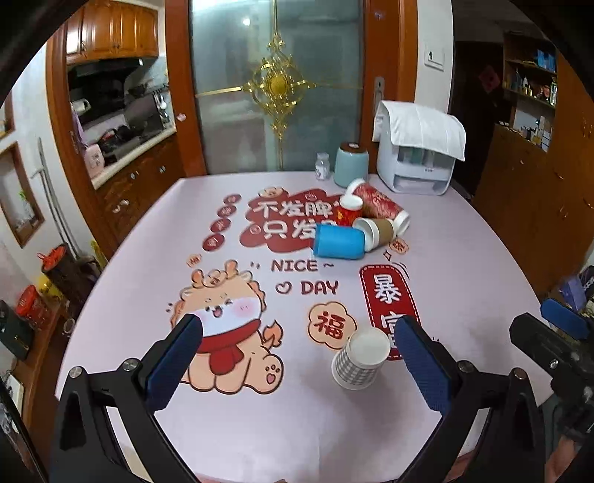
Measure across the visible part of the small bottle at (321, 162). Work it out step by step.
Actual span ≈ 9.4 cm
Opposite edges: (321, 152), (323, 180)
Span in the image = √((323 - 321)² + (180 - 152)²) = 28 px
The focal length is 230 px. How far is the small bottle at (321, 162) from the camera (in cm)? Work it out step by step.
Distance = focal length × actual span / span in the image = 230 × 9.4 / 28 = 77.2 cm
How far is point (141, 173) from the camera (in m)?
1.424
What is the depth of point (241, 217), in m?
0.598
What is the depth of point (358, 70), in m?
0.588
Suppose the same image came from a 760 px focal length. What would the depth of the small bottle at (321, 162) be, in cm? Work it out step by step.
Distance = focal length × actual span / span in the image = 760 × 9.4 / 28 = 255.1 cm
